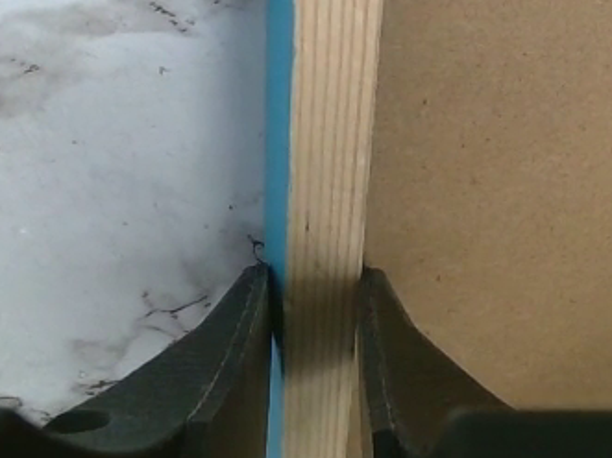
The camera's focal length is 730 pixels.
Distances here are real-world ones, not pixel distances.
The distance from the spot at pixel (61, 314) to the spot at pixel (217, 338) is 0.058m.
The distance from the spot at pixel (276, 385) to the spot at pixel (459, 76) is 0.066m.
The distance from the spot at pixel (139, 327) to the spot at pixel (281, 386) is 0.056m.
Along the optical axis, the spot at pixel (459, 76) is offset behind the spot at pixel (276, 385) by 0.030m.
